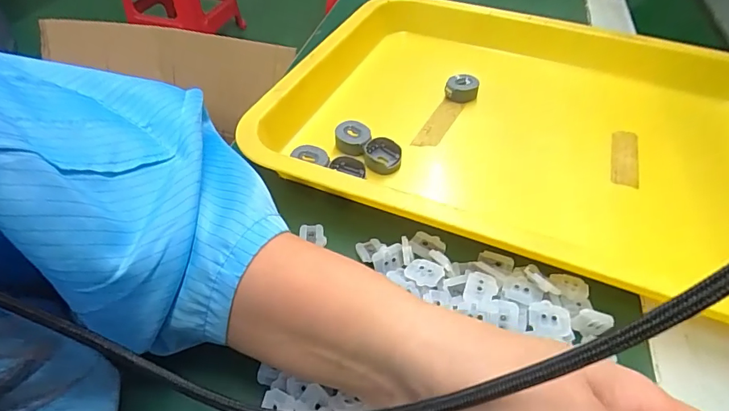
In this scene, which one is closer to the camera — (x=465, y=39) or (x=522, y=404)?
(x=522, y=404)

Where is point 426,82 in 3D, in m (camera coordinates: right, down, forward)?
(0.070, -0.137, 0.510)

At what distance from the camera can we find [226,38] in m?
0.947

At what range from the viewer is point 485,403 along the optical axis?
135mm

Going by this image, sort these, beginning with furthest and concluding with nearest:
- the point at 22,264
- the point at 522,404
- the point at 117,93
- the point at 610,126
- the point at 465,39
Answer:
the point at 465,39 > the point at 610,126 > the point at 117,93 > the point at 22,264 > the point at 522,404

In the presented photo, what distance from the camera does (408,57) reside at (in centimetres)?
49.8

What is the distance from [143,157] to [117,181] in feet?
0.068

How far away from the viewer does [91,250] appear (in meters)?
0.176

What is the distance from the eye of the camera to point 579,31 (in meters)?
0.444

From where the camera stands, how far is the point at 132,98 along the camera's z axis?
0.259 meters

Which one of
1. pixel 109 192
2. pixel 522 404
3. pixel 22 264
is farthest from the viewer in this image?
pixel 109 192

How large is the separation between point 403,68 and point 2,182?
1.347 ft

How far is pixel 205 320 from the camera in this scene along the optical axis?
20.9 cm

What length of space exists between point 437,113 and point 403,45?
0.144 meters

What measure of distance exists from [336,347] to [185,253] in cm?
8.2

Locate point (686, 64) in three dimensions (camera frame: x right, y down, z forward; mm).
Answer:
(284, -124, 401)

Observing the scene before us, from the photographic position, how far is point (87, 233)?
0.575 ft

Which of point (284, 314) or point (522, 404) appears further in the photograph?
point (284, 314)

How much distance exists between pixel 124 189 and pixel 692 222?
0.365m

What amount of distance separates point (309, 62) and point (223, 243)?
23.3 centimetres

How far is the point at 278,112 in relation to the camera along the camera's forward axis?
36.1cm

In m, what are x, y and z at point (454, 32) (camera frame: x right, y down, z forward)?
(0.095, -0.184, 0.485)
